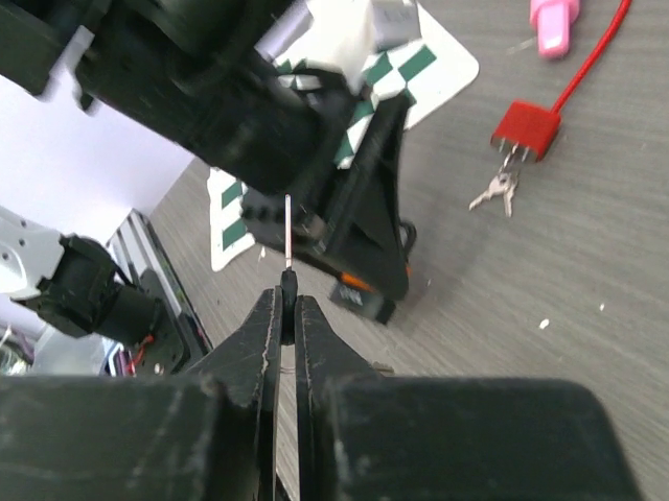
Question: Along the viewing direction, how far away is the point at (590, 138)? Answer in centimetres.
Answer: 29.9 centimetres

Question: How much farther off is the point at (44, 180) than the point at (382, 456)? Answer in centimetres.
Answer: 63.4 centimetres

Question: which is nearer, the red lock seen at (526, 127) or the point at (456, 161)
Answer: the red lock seen at (526, 127)

